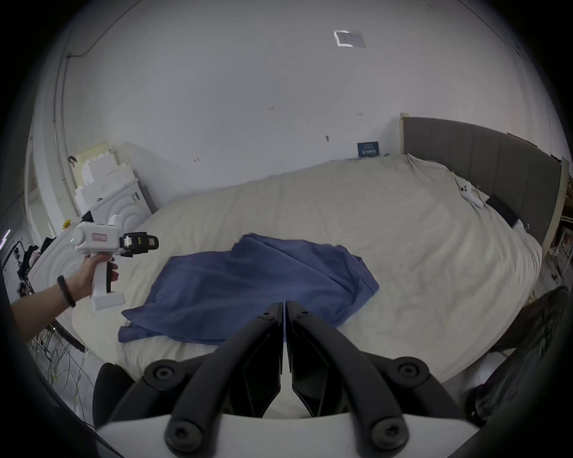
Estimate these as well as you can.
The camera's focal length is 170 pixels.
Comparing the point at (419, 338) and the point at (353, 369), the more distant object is the point at (419, 338).
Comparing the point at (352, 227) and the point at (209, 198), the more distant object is the point at (209, 198).
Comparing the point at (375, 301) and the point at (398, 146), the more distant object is the point at (398, 146).
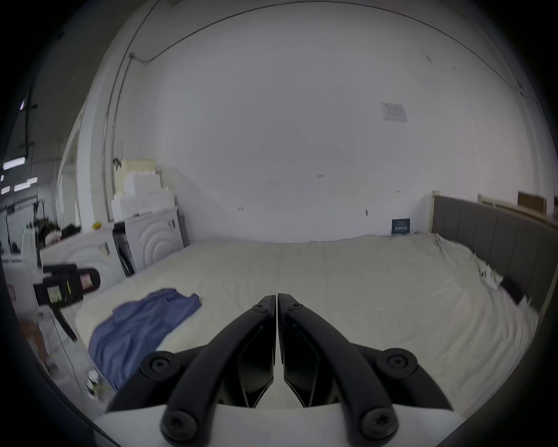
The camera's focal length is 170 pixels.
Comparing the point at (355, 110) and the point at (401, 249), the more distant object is the point at (355, 110).
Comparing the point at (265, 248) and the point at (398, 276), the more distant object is the point at (265, 248).
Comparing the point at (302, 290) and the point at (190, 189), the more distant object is the point at (190, 189).
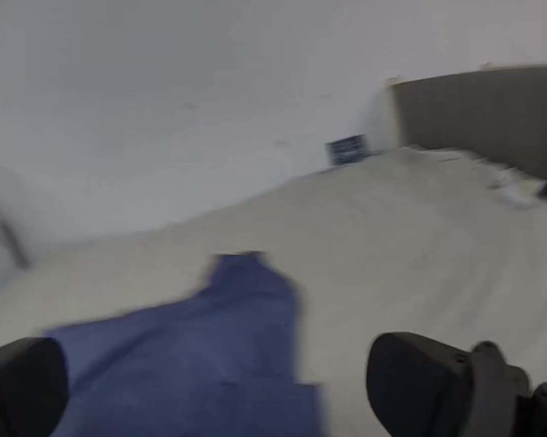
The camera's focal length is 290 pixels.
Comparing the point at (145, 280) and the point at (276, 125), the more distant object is the point at (276, 125).
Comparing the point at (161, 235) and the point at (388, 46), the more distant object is the point at (388, 46).
